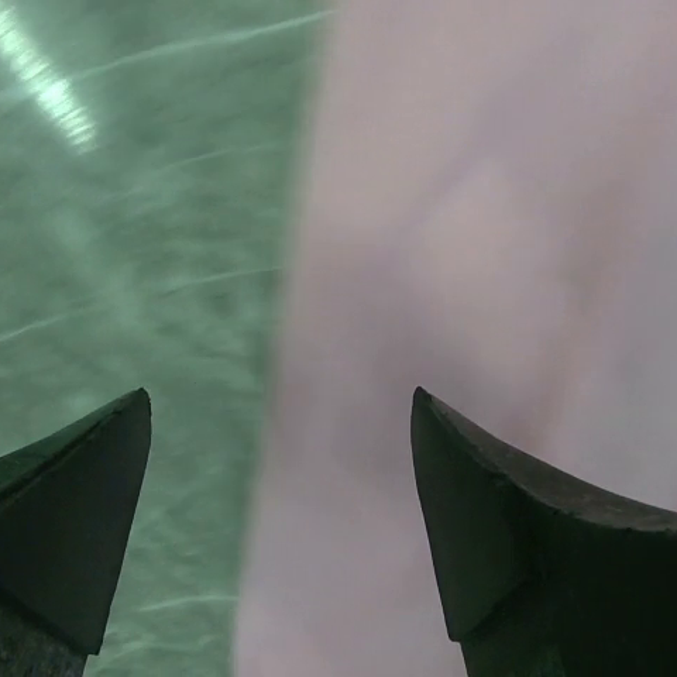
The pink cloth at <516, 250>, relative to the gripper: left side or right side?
Right
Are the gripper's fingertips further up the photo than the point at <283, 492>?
Yes
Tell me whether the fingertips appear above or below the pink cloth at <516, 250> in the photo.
Below
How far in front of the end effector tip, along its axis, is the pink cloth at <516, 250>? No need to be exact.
Around 7 centimetres
